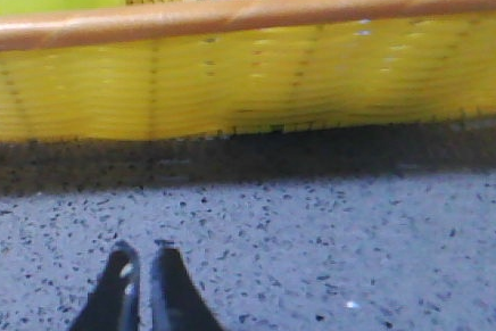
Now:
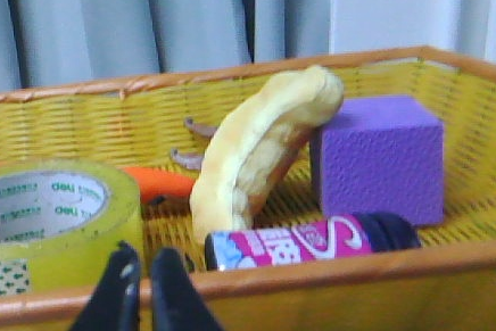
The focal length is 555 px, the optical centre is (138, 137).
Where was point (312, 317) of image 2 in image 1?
[317, 65]
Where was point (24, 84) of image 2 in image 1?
out of view
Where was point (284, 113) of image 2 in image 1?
out of view
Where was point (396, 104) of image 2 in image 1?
out of view
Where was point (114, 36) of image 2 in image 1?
out of view
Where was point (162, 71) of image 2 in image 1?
out of view
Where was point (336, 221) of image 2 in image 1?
out of view
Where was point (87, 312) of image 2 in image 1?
on the gripper
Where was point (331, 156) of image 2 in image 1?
out of view
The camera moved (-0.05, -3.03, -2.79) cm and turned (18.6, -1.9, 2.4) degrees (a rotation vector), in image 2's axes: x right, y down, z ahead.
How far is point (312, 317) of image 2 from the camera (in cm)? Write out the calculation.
Same point in image 1: (317, 65)
Lens distortion: small
With the camera's turn undone = (317, 65) rotated by (-18.6, 1.9, -2.4) degrees = (340, 239)
Shift in y = 239 − 317 = -78 px
Pixels from centre = 239 − 137 = 102 px
Depth = (focal length × move down − pixels from centre × move ahead) / shift = (555 × (-3.03) − 102 × (-2.79)) / (-78) = (-1681.65 − (-284.58)) / (-78) = -1397.07 / (-78) = 17.9 cm
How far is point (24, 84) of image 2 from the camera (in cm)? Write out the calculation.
Same point in image 1: out of view, so can't triangulate
Depth ≈ 65.8 cm
